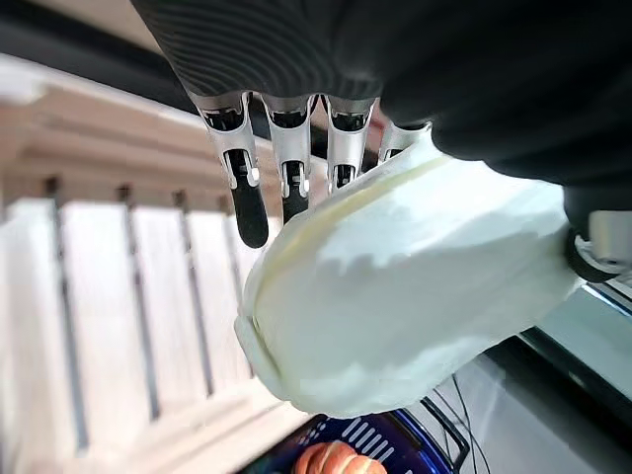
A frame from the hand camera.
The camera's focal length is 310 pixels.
**Question:** Given the spot at pixel (x=193, y=199) and the spot at pixel (x=460, y=136), return the one farther from the camera.
**Answer:** The spot at pixel (x=193, y=199).

**Question:** Depth estimate for the spot at pixel (x=484, y=172), please. Answer in centimetres. No need to be exact.
**Answer:** The spot at pixel (x=484, y=172) sits about 12 centimeters away.

**Question:** Tell me if the spot at pixel (x=89, y=196) is nearer to the camera than 50 centimeters.
**Answer:** Yes.

**Question:** What's the distance from my viewpoint to the spot at pixel (x=348, y=380) (centimetres)? No need to be exact.
**Answer:** It's roughly 11 centimeters from the lens.

**Question:** distance camera the spot at pixel (x=294, y=401)
Answer in centimetres. No need to be exact.
**Answer:** Close to 12 centimeters.

**Question:** Tell me the distance between the spot at pixel (x=460, y=136) and the spot at pixel (x=286, y=73). Answer in centimetres. No need to be exact.
**Answer:** They're about 4 centimeters apart.

